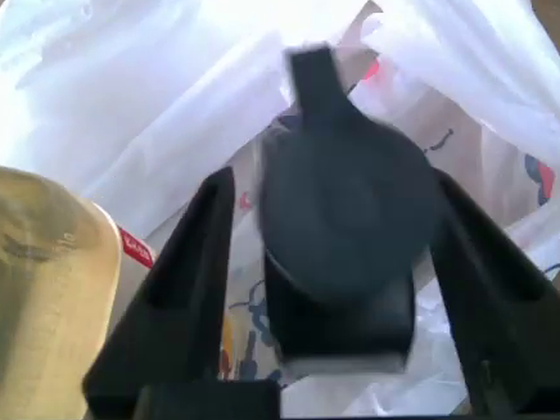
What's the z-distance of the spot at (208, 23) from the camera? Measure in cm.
22.1cm
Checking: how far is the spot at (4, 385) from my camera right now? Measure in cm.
7.3cm
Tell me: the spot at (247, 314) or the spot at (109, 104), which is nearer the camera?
The spot at (247, 314)
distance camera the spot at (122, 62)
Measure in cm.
22.1cm
